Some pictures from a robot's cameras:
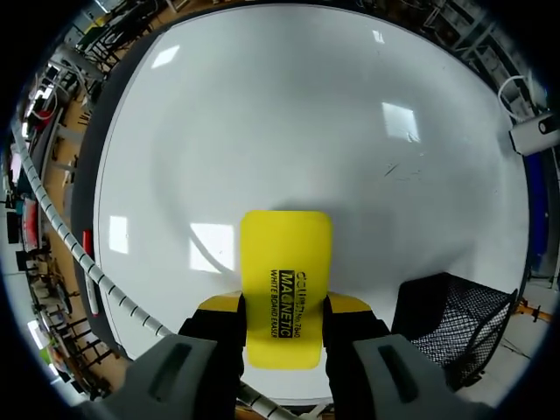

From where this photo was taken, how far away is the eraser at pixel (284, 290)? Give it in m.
0.09 m.
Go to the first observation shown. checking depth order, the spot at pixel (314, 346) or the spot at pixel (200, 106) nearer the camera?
The spot at pixel (314, 346).
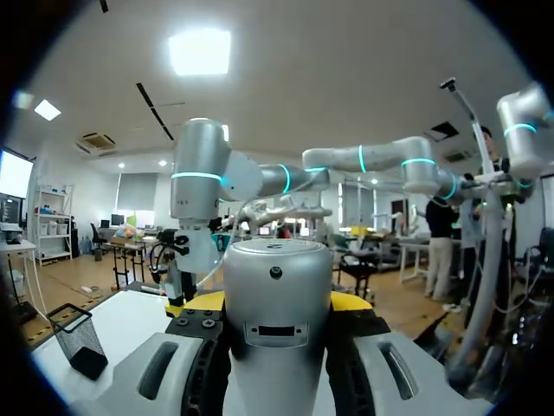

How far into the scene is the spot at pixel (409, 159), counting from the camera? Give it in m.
0.46 m.
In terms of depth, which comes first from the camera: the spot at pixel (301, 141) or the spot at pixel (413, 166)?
The spot at pixel (413, 166).
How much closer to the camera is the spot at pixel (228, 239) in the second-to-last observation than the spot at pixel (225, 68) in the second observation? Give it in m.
1.24 m.
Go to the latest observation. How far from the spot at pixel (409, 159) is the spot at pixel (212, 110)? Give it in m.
2.66 m.
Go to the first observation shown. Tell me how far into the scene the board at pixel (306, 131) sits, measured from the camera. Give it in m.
0.14 m.
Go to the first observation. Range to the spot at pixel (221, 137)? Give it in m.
0.14 m.
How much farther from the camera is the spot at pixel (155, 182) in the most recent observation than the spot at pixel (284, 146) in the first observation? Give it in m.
4.10 m.
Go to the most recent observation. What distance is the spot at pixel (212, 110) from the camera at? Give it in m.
2.25 m.
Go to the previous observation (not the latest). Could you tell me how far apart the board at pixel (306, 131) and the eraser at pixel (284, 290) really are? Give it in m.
0.12 m.
